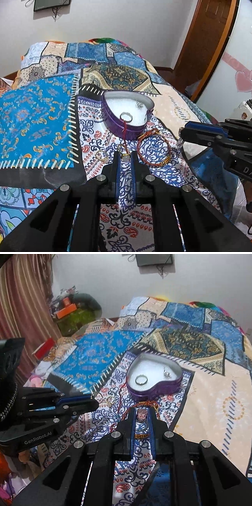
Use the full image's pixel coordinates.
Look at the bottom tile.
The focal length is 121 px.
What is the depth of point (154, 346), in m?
0.29
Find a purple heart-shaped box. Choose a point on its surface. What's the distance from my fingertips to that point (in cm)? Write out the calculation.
Where the fingertips would meet: pixel (140, 415), depth: about 12.9 cm
Purple heart-shaped box: pixel (159, 389), depth: about 19.4 cm
Forward = object depth - fingertip depth = 19.4 - 12.9 = 6.5 cm
Right of the fingertips: about 3.1 cm
Down from the fingertips: about -2.4 cm
Total distance = sqrt(forward^2 + right^2 + down^2) = sqrt(6.5^2 + 3.1^2 + (-2.4)^2) = 7.6 cm
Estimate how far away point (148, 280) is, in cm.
103.1
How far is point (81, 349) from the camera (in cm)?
35.1
